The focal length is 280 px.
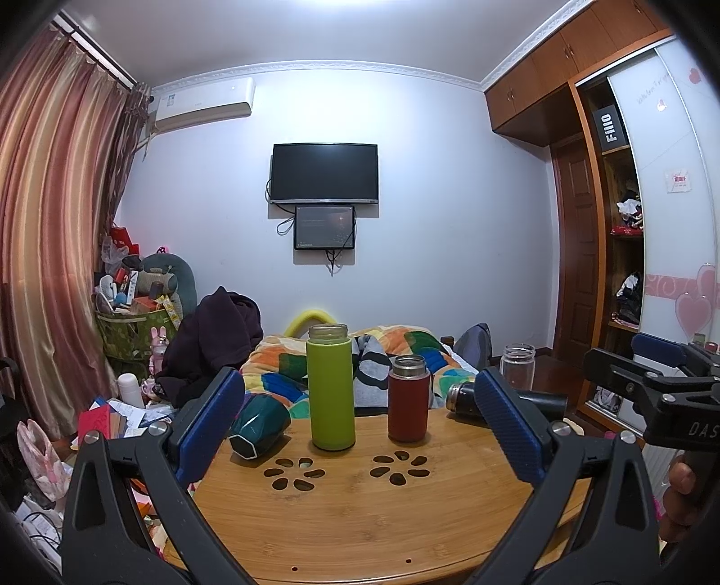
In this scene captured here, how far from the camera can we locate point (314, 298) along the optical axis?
1892 millimetres

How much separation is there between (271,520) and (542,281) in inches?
104.52

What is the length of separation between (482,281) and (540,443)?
86.16 inches

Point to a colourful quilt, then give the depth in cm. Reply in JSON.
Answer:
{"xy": [406, 346], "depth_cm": 106.1}

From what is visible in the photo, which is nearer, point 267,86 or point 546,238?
point 267,86

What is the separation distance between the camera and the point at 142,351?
1.273 m

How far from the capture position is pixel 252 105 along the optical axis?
1.657 metres

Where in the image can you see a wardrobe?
(629,269)

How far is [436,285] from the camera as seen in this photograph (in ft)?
6.551

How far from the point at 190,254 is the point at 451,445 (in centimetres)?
199.9

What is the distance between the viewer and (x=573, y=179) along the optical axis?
5.749 ft

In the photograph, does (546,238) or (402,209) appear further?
(546,238)

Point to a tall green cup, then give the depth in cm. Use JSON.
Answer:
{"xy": [330, 386], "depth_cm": 34.6}

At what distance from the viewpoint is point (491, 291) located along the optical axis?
2070mm

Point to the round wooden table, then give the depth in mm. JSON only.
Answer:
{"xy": [360, 517], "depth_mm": 215}

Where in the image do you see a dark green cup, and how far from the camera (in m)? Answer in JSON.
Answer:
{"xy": [258, 426], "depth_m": 0.316}

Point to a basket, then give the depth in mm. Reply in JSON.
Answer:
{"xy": [130, 333], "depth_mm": 1249}

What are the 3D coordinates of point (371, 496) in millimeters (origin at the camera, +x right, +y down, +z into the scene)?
(12, 231, 248)

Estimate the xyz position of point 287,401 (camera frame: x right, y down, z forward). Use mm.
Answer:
(-209, 319, 736)

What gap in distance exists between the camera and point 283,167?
1.710 meters

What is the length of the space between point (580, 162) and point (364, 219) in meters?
1.985

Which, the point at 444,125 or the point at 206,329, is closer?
the point at 206,329

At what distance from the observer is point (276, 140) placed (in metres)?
1.731
